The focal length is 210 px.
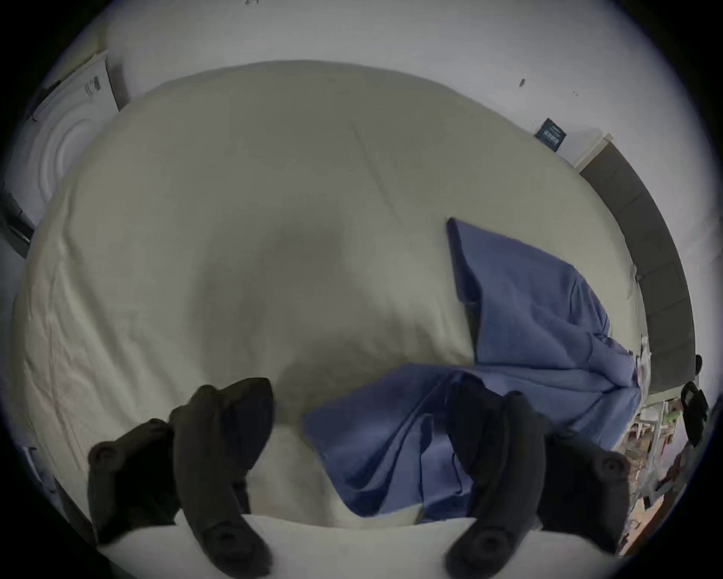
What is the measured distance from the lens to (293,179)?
163 millimetres

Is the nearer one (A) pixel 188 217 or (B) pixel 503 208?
(A) pixel 188 217

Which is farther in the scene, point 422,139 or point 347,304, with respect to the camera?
point 422,139

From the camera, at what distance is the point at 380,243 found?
0.155m

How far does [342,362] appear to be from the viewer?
4.76 inches

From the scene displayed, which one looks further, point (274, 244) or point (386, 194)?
point (386, 194)

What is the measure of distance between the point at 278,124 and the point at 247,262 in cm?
19.5

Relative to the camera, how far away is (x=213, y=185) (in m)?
0.146

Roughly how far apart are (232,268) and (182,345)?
2.43 inches

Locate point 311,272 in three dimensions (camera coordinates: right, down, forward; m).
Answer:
(-0.033, -0.012, 0.137)

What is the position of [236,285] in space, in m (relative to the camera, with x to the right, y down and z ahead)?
(-0.081, -0.003, 0.123)

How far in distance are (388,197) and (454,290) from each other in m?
0.097

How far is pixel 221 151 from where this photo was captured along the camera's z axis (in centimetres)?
16.4

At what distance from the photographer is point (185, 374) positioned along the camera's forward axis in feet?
0.316

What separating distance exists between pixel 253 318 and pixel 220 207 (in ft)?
0.328

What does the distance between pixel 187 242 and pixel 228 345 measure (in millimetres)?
89

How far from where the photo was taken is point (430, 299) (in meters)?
0.147

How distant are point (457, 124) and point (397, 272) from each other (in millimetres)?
381

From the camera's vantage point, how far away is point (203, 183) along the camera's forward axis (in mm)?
145

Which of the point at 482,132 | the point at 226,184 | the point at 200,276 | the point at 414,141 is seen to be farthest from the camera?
the point at 482,132

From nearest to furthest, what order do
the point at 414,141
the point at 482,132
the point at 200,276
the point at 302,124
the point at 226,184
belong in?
the point at 200,276 → the point at 226,184 → the point at 302,124 → the point at 414,141 → the point at 482,132

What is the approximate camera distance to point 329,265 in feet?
0.461

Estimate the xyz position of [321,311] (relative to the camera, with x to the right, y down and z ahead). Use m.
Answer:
(-0.025, 0.013, 0.129)
